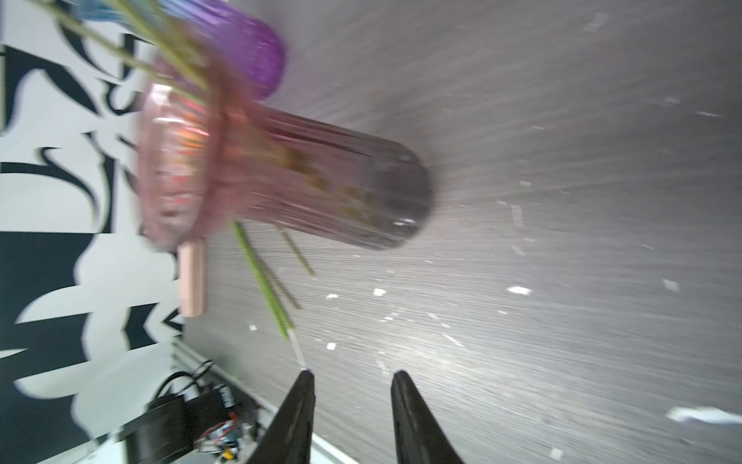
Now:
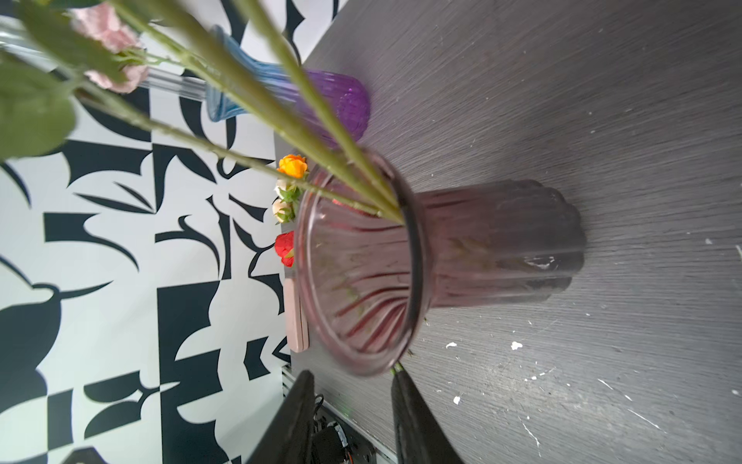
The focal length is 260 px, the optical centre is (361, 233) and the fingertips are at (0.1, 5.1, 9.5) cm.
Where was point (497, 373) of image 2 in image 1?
[363, 317]
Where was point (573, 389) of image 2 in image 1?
[412, 324]
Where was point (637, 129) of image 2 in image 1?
[473, 112]
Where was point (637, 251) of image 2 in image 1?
[462, 210]
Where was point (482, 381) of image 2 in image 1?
[352, 326]
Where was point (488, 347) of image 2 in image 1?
[359, 295]
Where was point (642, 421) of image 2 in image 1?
[451, 342]
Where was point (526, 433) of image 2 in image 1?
[377, 365]
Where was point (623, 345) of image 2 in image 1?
[447, 284]
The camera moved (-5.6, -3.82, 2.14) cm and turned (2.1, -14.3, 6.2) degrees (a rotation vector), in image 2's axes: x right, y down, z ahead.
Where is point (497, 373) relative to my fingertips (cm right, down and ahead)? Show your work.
In image 1: (363, 317)
Lens distortion: small
Without the rotation = (363, 317) rotated by (-2.1, 14.3, -6.2) degrees = (440, 327)
Disparity in x = 440 - 497 = -57 px
Pixels from centre = 440 - 361 = 79 px
Depth = (focal length · move right - pixels from centre · move ahead) / disparity = (260 · (-5.6) - 79 · 2.14) / (-57) = (-1456 - 169.06) / (-57) = -1625.06 / (-57) = 28.5 cm
Right of the camera ≈ 14.9 cm
Down from the camera ≈ 14.3 cm
From the fingertips = (right, down, depth) - fingertips = (14.9, 14.3, 28.5) - (0.1, 5.1, 9.5) = (14.8, 9.2, 19.0) cm
Between the fingers? no
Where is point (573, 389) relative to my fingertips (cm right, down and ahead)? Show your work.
In image 1: (412, 324)
Lens distortion: small
Without the rotation = (412, 324) rotated by (-2.1, 14.3, -6.2) degrees = (497, 333)
Disparity in x = 497 - 573 = -76 px
Pixels from centre = 497 - 361 = 136 px
Depth = (focal length · move right - pixels from centre · move ahead) / disparity = (260 · (-5.6) - 136 · 2.14) / (-76) = (-1456 - 291.04) / (-76) = -1747.04 / (-76) = 23.0 cm
Right of the camera ≈ 18.8 cm
Down from the camera ≈ 12.9 cm
From the fingertips = (right, down, depth) - fingertips = (18.8, 12.9, 23.0) - (0.1, 5.1, 9.5) = (18.7, 7.8, 13.5) cm
Between the fingers? no
